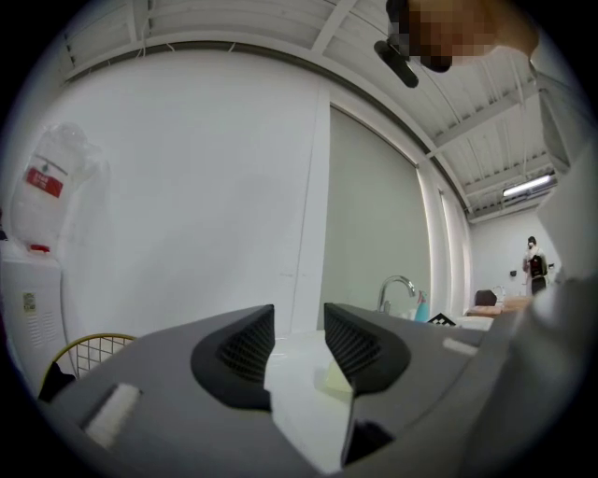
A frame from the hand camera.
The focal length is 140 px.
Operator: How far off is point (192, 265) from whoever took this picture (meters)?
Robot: 0.340 m from the camera.
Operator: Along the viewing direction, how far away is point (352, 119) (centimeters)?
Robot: That's 110.5 cm.
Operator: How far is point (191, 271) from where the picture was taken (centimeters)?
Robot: It's roughly 33.5 cm from the lens.
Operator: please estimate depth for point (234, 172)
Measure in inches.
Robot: About 17.3 in.
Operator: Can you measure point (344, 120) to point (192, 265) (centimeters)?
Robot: Approximately 153.4 cm.
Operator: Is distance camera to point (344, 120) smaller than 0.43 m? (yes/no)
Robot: no
